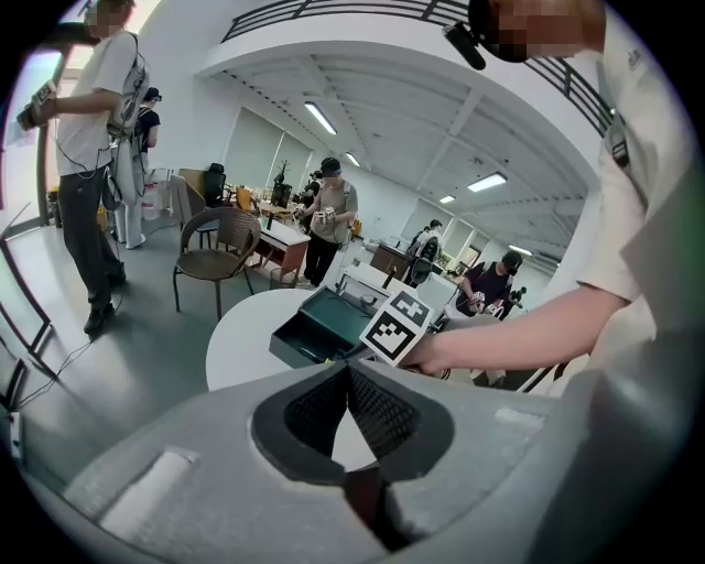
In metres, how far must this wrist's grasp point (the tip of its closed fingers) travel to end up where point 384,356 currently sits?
0.12

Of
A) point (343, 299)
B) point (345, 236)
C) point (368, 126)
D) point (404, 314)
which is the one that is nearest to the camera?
point (404, 314)

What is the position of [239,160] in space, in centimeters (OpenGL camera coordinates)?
(-260.5, 281.7, -301.2)

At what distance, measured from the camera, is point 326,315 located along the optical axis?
0.40 metres

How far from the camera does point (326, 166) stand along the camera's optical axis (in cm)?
141.3

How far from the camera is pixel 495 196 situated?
278.4 cm

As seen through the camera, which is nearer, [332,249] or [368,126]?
[332,249]

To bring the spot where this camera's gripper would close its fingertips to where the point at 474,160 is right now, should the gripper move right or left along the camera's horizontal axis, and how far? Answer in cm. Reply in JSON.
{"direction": "right", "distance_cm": 165.3}

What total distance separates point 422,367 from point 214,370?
365 mm

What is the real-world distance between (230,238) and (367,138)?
13.386 feet

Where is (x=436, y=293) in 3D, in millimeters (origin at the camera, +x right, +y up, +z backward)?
(2019, -345, -3573)

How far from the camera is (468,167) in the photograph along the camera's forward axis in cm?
243.2

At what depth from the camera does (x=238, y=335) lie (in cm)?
31.7

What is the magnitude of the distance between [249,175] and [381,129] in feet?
11.20

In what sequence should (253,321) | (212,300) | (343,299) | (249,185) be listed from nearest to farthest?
1. (253,321)
2. (343,299)
3. (212,300)
4. (249,185)

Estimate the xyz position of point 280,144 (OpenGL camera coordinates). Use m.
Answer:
(-1.968, 3.825, -3.773)

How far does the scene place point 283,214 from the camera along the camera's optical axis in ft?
13.30

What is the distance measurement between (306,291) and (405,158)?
178.46 inches

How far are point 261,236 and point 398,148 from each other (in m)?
3.67

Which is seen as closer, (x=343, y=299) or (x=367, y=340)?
(x=367, y=340)

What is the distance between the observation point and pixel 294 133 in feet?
12.11

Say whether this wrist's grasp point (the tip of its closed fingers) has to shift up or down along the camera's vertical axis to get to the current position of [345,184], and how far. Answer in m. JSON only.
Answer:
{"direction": "up", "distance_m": 1.035}

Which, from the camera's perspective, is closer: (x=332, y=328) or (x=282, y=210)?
(x=332, y=328)

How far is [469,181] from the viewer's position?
291.5 cm

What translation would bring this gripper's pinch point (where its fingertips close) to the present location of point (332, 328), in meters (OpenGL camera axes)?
(-0.048, -0.063, -0.264)

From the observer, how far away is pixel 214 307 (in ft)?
3.84

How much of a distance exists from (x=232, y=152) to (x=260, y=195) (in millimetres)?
1537
